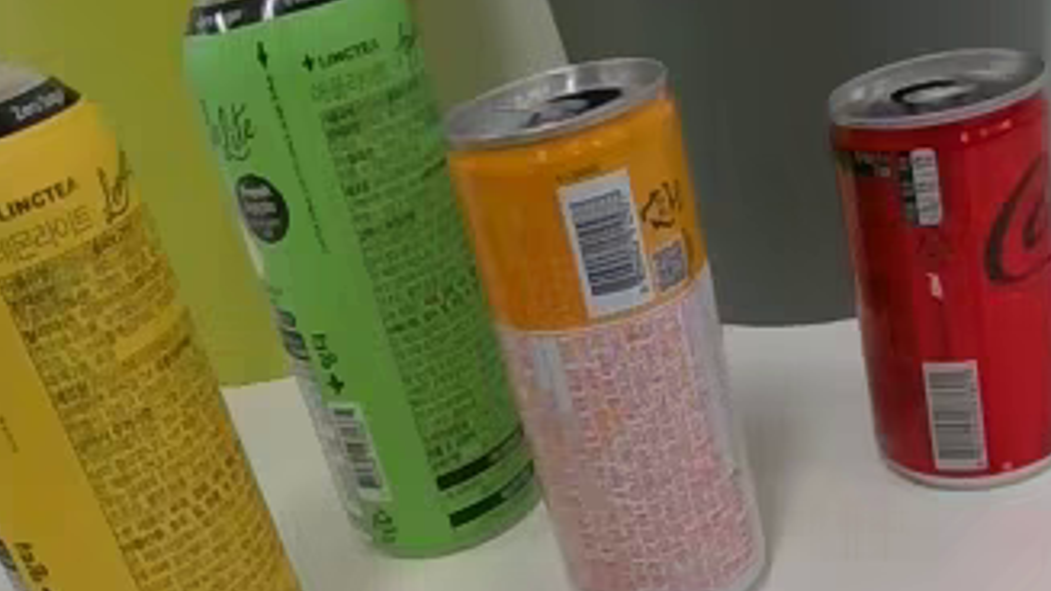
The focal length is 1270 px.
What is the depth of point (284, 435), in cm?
48.6
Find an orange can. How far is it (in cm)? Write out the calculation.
Location: (609, 338)
Edges: (510, 372), (721, 328)
Span in pixels = √((721 - 510)² + (372 - 328)²) = 216 px
True span ≈ 5.0 cm
Distance from the camera = focal length × true span / span in pixels = 1270 × 5.0 / 216 = 29.4 cm
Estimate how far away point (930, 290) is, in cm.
31.0
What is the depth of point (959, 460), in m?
0.331
